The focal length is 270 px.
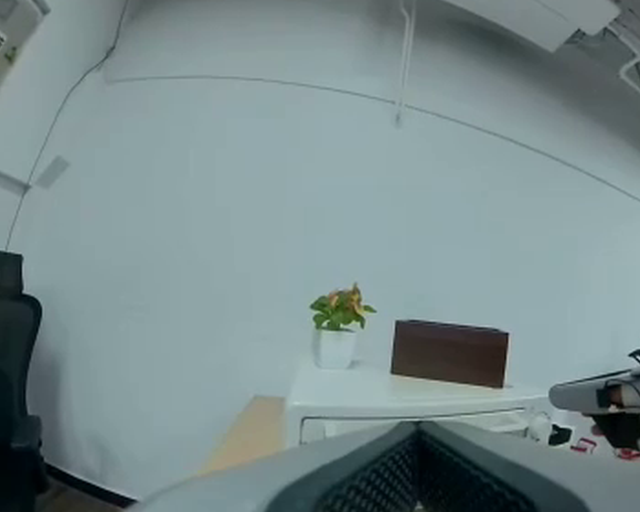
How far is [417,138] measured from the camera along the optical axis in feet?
4.089

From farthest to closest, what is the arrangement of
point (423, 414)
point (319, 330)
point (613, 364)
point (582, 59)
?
point (582, 59)
point (613, 364)
point (319, 330)
point (423, 414)

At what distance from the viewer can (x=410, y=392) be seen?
13.79 inches

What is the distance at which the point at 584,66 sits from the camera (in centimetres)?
132.1

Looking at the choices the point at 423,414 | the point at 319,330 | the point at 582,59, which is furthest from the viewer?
the point at 582,59

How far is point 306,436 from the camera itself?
0.296 m

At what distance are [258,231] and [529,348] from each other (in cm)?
137.7

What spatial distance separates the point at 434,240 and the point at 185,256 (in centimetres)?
106.9

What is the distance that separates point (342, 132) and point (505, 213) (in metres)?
0.881

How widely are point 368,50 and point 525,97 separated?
979 mm

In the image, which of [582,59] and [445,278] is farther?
[582,59]

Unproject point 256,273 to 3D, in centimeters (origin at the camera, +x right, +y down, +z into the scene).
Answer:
(-25.7, 6.8, 116.4)

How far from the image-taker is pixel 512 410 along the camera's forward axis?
0.980 feet

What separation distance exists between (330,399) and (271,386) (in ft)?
2.856

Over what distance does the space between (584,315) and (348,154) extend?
5.014 ft

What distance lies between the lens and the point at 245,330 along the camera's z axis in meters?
1.126

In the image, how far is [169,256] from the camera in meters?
1.199

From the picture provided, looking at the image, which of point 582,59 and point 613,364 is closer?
point 613,364

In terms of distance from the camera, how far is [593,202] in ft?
3.747

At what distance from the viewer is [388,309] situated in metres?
1.109

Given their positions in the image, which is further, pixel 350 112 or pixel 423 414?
pixel 350 112

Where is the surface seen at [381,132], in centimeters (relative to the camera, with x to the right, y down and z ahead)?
(26.3, -59.2, 125.8)

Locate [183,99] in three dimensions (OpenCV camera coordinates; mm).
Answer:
(-714, -777, 1346)
